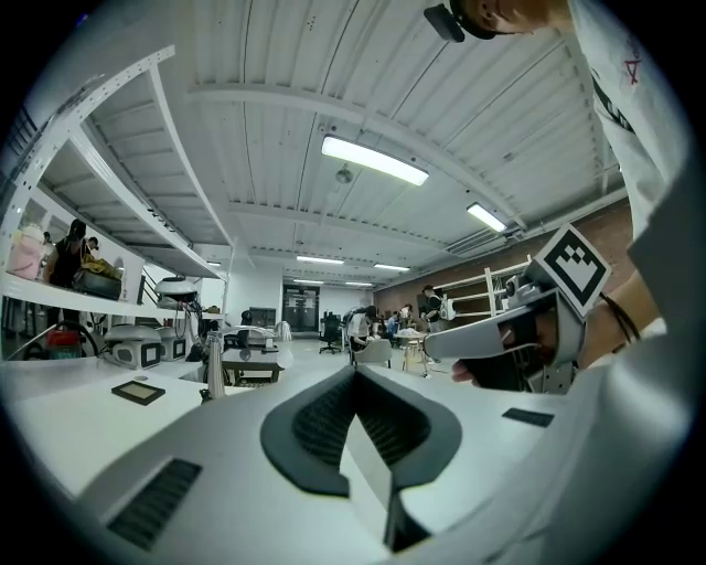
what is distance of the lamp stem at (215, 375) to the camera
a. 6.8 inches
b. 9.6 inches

b

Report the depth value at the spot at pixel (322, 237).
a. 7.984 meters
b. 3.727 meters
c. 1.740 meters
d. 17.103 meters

b

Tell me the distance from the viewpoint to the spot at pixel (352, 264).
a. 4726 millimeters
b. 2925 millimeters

a

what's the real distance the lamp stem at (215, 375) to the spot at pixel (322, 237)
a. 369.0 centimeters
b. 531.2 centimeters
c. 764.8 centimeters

a

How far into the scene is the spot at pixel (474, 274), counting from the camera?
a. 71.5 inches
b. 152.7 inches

b

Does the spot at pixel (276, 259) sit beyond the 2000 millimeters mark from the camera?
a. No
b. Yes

b

